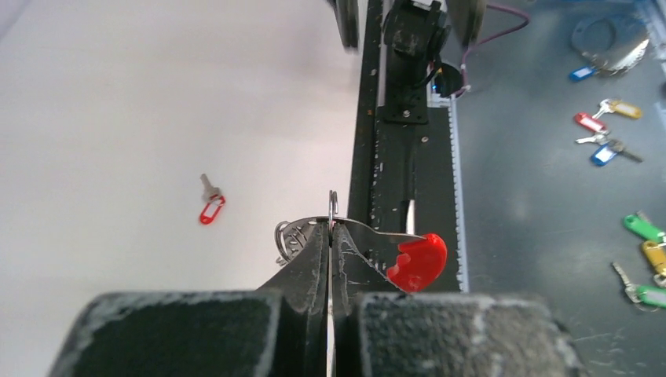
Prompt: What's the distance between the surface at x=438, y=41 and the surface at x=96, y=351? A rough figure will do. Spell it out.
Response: twenty inches

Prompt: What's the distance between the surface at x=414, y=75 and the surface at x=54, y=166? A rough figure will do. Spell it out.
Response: twenty-three inches

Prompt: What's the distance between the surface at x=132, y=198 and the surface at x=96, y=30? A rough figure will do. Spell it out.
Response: sixteen inches

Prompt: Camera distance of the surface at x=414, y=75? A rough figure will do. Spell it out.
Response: twenty-one inches

